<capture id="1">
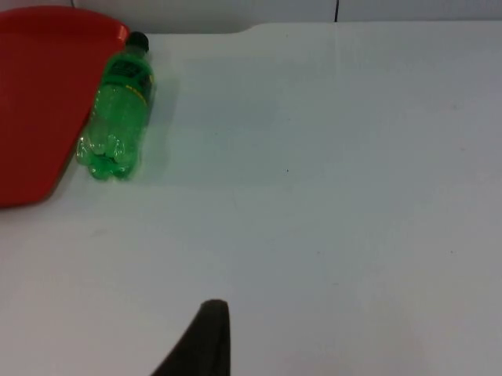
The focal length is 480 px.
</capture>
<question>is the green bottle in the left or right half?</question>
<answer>left</answer>
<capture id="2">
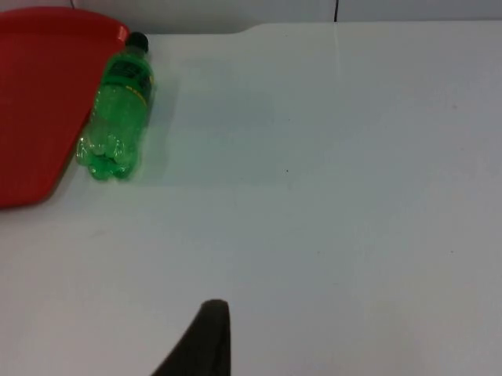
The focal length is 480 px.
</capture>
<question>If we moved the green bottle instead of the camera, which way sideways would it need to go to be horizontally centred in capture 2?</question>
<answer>right</answer>
